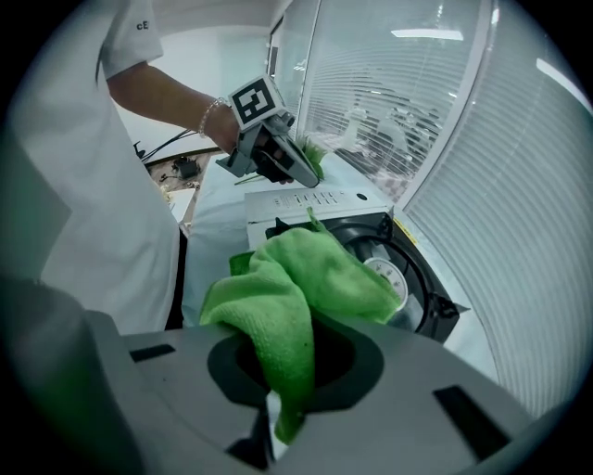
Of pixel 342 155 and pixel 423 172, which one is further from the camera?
pixel 342 155

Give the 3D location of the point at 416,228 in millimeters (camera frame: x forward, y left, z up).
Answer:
(363, -368, 28)

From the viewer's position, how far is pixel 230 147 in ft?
0.66

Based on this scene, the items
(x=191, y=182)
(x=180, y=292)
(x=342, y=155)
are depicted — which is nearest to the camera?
(x=180, y=292)

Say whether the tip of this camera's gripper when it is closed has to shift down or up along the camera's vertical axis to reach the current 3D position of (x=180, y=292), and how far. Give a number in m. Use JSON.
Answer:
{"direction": "down", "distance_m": 0.036}

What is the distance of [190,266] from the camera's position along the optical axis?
0.648 feet

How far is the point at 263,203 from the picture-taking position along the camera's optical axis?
19.4cm

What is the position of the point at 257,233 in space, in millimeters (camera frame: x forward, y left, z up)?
(160, 49, 5)

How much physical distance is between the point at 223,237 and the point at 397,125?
0.64 metres

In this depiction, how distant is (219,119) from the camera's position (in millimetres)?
165

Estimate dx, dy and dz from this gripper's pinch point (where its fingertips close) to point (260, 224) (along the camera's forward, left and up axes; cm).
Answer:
(6.3, 4.0, 7.0)

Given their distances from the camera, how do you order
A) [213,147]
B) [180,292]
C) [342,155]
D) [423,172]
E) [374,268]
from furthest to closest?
1. [213,147]
2. [342,155]
3. [423,172]
4. [180,292]
5. [374,268]

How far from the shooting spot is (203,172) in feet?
6.11

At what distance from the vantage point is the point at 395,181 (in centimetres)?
42.9

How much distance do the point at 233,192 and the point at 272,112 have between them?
23.5cm

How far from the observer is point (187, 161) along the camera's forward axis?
5.377 ft

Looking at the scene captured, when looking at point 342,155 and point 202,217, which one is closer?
point 202,217

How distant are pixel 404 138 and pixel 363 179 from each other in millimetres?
215

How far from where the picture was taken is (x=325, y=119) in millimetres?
745

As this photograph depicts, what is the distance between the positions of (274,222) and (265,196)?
5.8cm

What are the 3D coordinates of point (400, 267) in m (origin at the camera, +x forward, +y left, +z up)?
(0.157, -0.132, -0.039)

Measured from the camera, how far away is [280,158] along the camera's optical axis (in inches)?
7.96

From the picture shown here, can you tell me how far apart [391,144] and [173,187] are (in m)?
2.46

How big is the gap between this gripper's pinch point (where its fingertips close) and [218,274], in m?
0.15

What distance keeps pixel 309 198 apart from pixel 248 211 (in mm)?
95

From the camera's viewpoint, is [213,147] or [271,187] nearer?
[271,187]

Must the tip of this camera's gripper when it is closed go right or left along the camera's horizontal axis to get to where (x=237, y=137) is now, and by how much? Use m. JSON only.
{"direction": "left", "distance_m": 0.088}
